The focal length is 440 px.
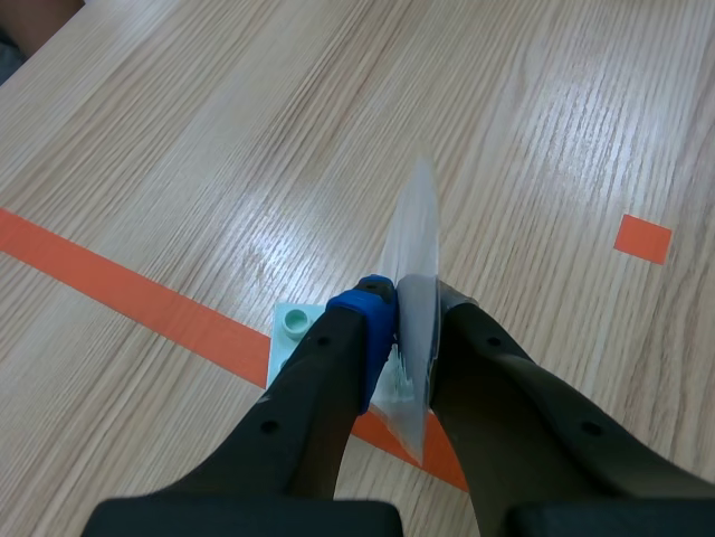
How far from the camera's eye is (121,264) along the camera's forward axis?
8.59 inches

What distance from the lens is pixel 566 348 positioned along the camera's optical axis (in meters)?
0.173

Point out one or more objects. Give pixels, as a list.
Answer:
- card (416,245)
- small pale green brick (292,331)

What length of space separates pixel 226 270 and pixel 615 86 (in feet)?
0.722

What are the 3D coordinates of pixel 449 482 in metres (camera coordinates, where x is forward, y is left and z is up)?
(0.157, -0.032, -0.074)

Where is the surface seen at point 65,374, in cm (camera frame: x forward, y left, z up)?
(19.6, 13.4, -4.3)

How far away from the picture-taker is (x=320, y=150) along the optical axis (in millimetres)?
234

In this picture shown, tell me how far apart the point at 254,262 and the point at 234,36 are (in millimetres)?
174

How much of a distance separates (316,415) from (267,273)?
139 millimetres

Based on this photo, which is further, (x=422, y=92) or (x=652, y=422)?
(x=422, y=92)

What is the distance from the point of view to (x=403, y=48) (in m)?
0.260

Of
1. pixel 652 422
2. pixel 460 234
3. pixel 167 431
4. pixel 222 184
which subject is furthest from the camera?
pixel 222 184

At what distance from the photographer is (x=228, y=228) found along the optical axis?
219 mm

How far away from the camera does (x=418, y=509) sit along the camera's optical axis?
155 mm

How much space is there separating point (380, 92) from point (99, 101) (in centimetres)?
17.9

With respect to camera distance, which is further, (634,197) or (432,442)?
(634,197)

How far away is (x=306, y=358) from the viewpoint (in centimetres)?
8.8

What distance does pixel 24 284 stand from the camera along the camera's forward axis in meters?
0.220
